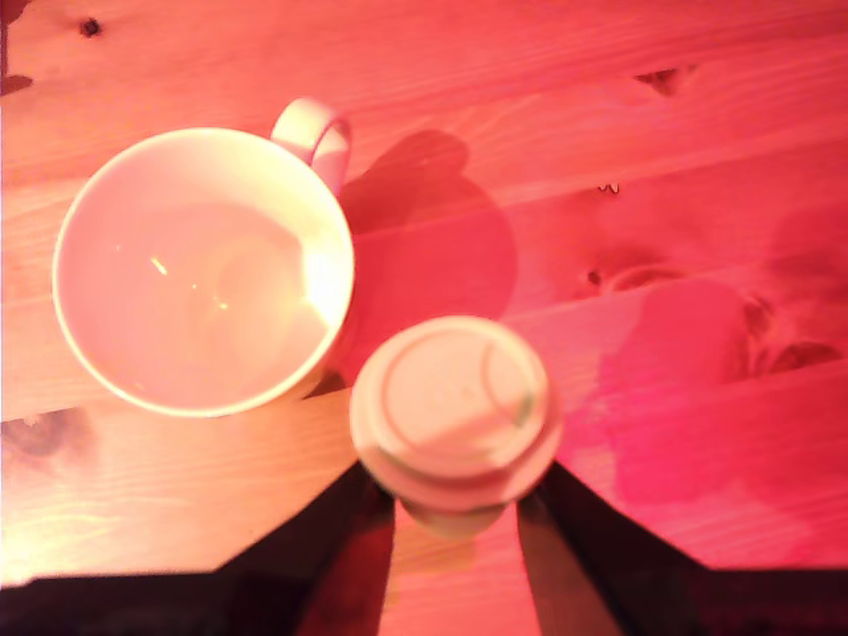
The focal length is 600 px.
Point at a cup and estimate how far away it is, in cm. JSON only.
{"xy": [204, 255], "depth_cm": 22.1}
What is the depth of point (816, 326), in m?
0.243
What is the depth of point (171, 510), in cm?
22.6
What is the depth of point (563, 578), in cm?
8.8
